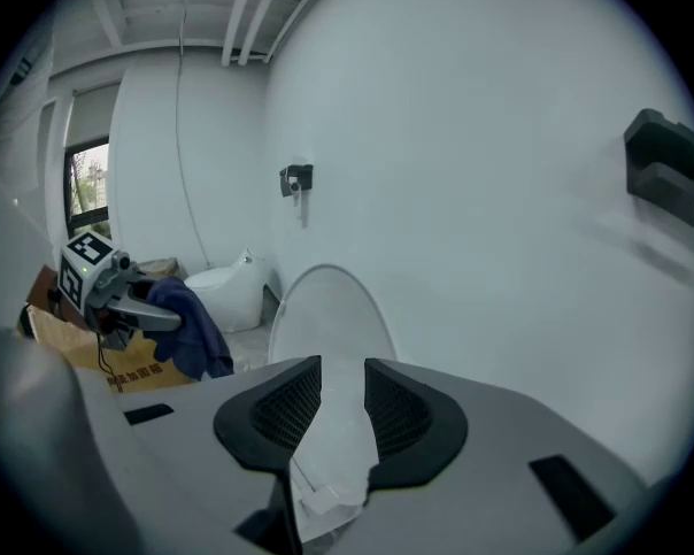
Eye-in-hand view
how much farther the point at (251, 155) is than the point at (297, 161):
62 centimeters.
depth at the point at (491, 293):
29 centimeters.
depth to the point at (337, 128):
52 centimeters.
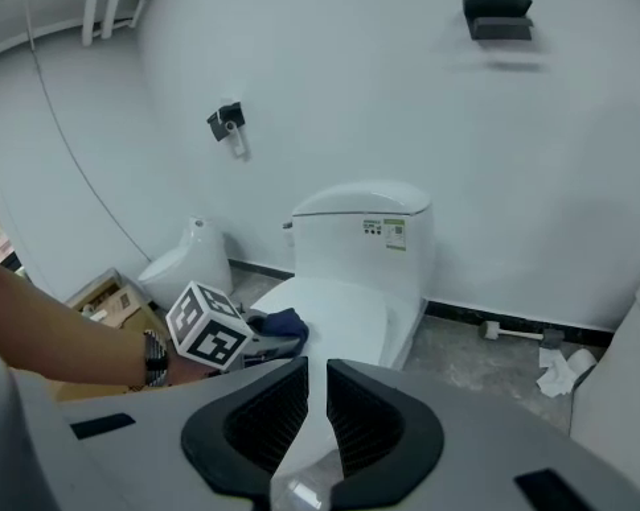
how much farther the point at (160, 227) is than the point at (463, 122):
98 centimeters.
depth at the point at (199, 237):
116 centimeters.
depth to the point at (257, 251):
141 centimeters.
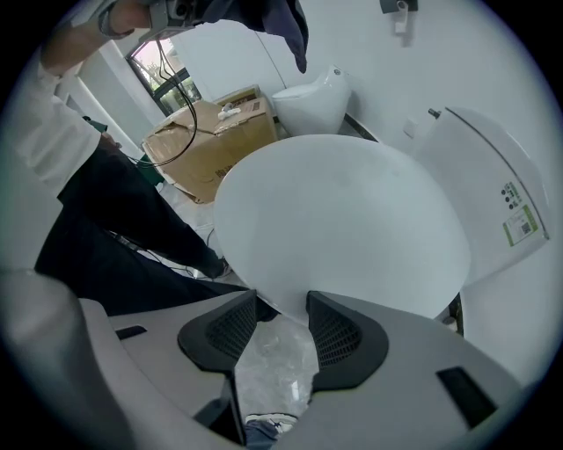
depth at the point at (311, 115):
86 centimeters.
depth to the point at (216, 120):
66 centimeters.
